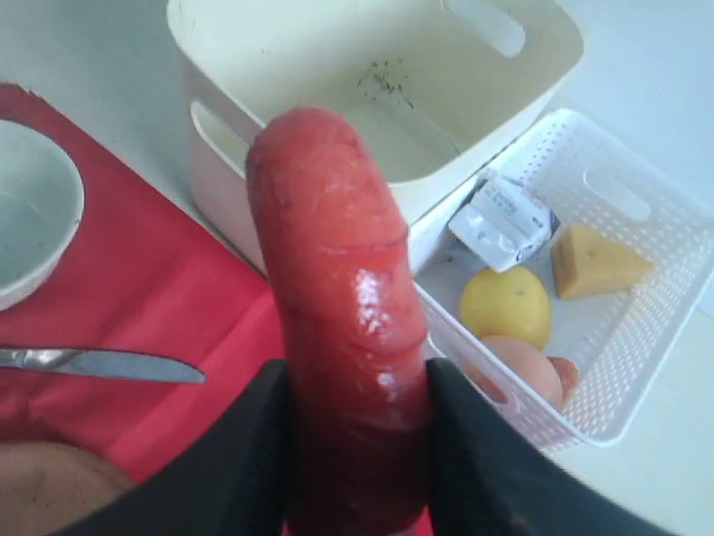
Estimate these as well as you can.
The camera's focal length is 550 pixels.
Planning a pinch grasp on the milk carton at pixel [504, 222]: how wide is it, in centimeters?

About 5.3 centimeters

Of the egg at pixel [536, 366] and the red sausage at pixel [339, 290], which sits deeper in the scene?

The egg

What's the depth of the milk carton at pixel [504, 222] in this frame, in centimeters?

About 33.9 centimeters

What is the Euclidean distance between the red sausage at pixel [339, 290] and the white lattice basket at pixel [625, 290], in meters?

About 0.408 meters

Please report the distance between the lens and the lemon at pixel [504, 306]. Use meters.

About 0.342 meters

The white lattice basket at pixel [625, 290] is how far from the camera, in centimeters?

About 43.6 centimeters

